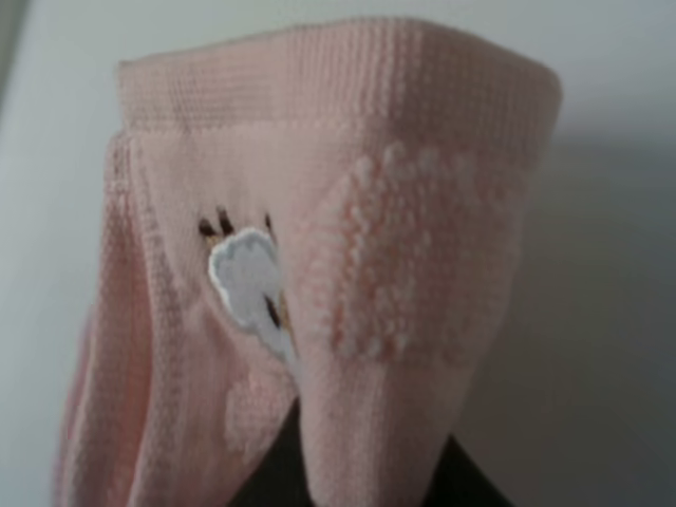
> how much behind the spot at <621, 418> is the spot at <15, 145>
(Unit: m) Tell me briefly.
The depth of the spot at <15, 145> exceeds that of the spot at <621, 418> by 0.096 m.
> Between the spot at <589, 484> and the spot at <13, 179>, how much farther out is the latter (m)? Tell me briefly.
The depth of the spot at <13, 179> exceeds that of the spot at <589, 484> by 0.093 m.
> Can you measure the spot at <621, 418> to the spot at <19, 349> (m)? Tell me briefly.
The real-world distance between the spot at <621, 418> and the spot at <19, 349> is approximately 0.195 m.
